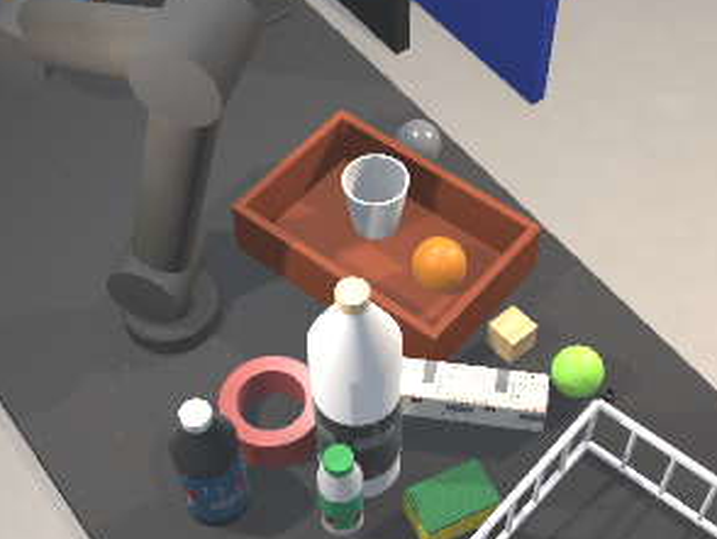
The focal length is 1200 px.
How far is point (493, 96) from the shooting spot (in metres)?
2.920

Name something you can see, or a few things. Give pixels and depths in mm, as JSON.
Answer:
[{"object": "cube", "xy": [510, 335], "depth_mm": 1334}, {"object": "sponge", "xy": [449, 503], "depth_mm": 1206}, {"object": "box", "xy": [474, 393], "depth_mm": 1285}]

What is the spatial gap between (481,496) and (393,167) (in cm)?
43.3

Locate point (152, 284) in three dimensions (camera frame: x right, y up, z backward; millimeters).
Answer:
(-219, -16, -1275)

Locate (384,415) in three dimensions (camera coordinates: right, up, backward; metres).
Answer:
(0.025, -0.140, -1.137)

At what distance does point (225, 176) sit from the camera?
1.539m

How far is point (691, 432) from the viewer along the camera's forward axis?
1297mm

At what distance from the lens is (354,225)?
1.469 metres

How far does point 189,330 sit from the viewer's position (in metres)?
1.352

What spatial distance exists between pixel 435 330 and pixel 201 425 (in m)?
0.306

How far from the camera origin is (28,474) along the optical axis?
2.321 meters

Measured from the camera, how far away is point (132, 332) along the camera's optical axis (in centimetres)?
136.3

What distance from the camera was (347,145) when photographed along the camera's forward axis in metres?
1.523
